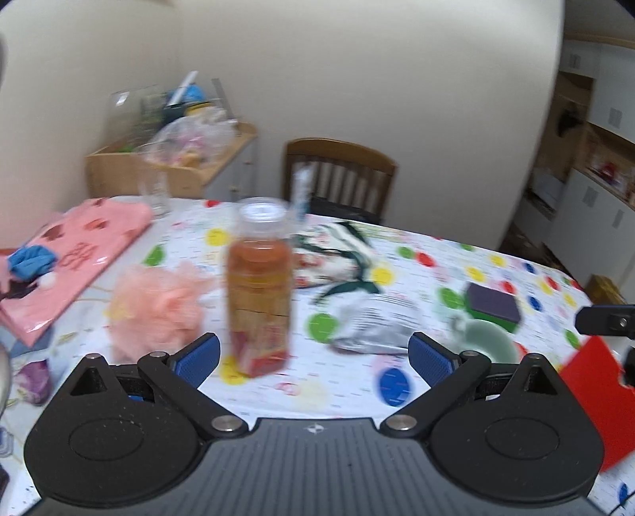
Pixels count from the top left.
The estimated depth of the spot at pixel 300,109 from the camera is one hundred two centimetres.
The distance from the camera to the spot at pixel 473,219 comes out to one hundred twenty-five centimetres.
Going straight from the spot at pixel 165,361 to the spot at pixel 501,106 covers one hundred thirty-seven centimetres.
The spot at pixel 323,193 sits one hundred twenty centimetres from the camera.
Relative to the camera, the spot at pixel 501,106 is deeper than the spot at pixel 342,312 by fifty-four centimetres.
Relative to the camera, the spot at pixel 165,361 sits at a depth of nine centimetres.
